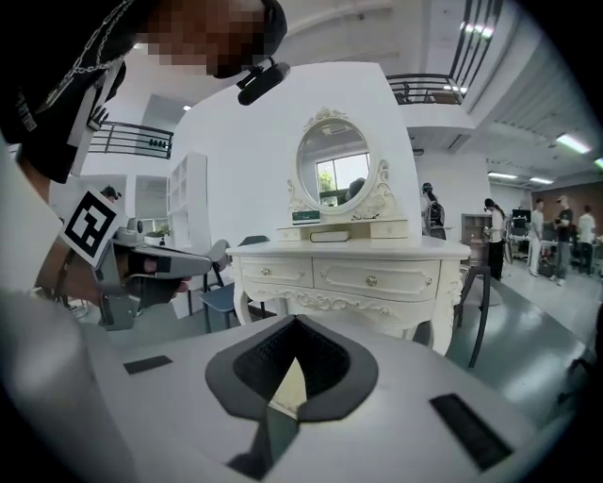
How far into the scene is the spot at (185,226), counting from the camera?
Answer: 1481 millimeters, roughly.
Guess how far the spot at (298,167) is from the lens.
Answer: I'd estimate 799 millimeters.
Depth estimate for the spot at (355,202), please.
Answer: About 679 millimeters.
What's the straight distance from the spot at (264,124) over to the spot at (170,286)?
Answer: I'd say 1242 millimeters.
